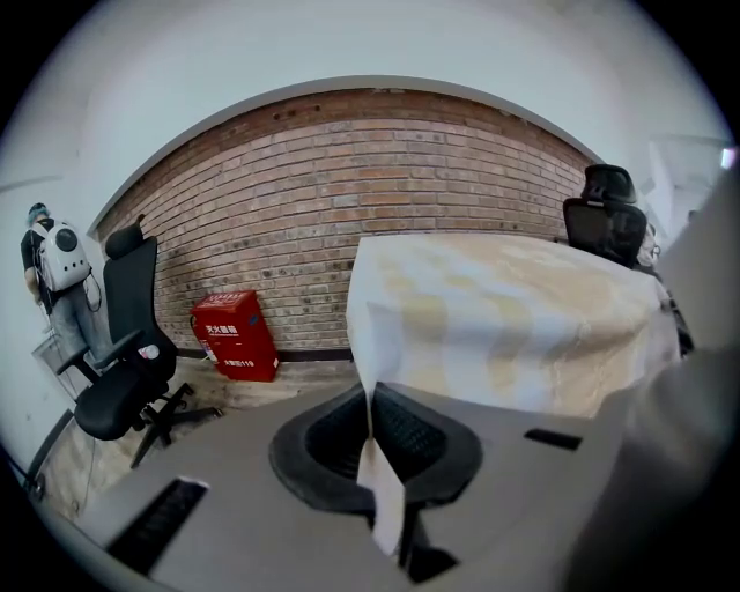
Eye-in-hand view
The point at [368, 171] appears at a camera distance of 692 mm.
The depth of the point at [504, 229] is 819 mm.
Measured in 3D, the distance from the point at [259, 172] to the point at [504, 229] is 1327 mm.
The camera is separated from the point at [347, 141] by 629 mm.
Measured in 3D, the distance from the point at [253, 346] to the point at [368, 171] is 1060 mm.
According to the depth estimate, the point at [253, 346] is 843 mm from the camera.
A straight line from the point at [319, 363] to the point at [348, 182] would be 1070 mm long.
